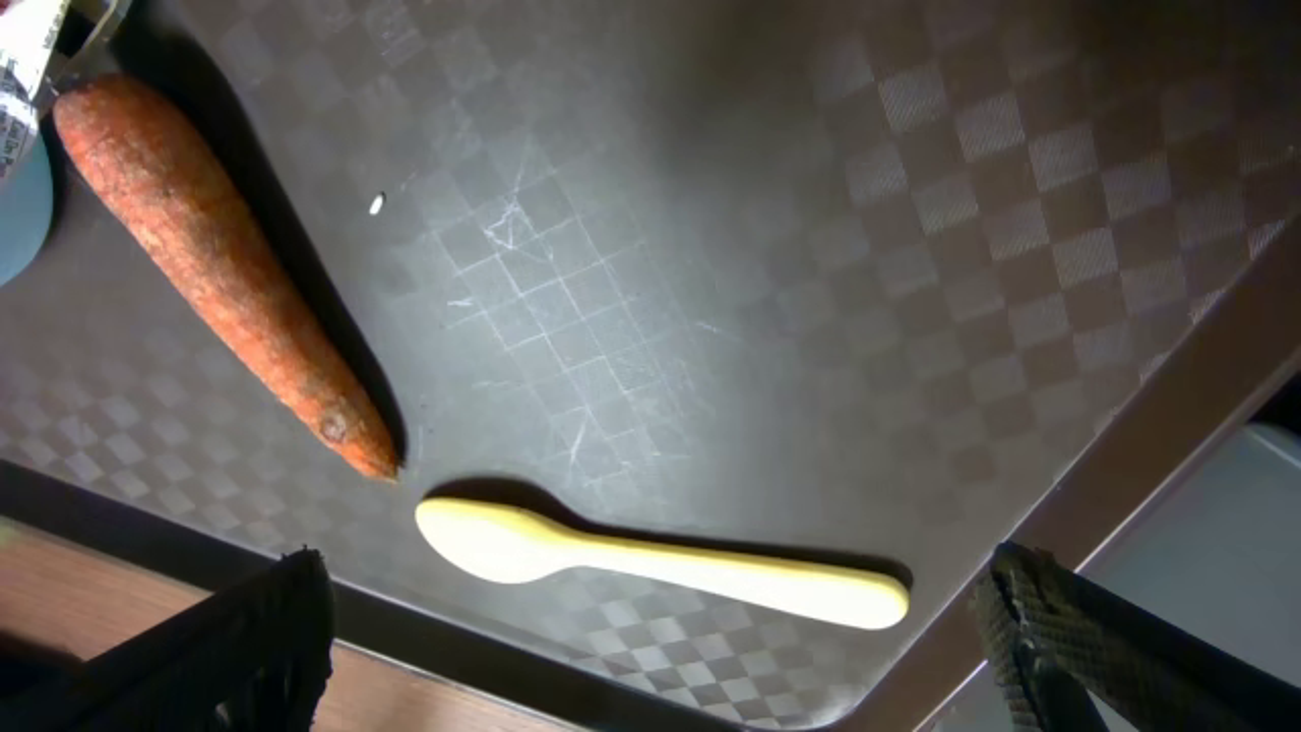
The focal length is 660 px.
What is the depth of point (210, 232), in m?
0.160
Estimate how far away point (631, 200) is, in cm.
16.1
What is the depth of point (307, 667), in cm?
9.1
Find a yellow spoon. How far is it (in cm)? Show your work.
Location: (509, 545)
Endpoints: (421, 529), (901, 616)
Apparent span = sqrt((901 - 421)^2 + (616 - 529)^2) = 488 px
Physical span ≈ 15.8 cm
Distance = focal length * physical span / apparent span = 660 * 15.8 / 488 = 21.4 cm
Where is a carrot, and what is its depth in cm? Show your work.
Location: (147, 163)
Endpoints: (198, 312), (271, 250)
Apparent span = sqrt((271 - 198)^2 + (312 - 250)^2) = 96 px
Physical span ≈ 2.3 cm
Distance = focal length * physical span / apparent span = 660 * 2.3 / 96 = 15.8 cm
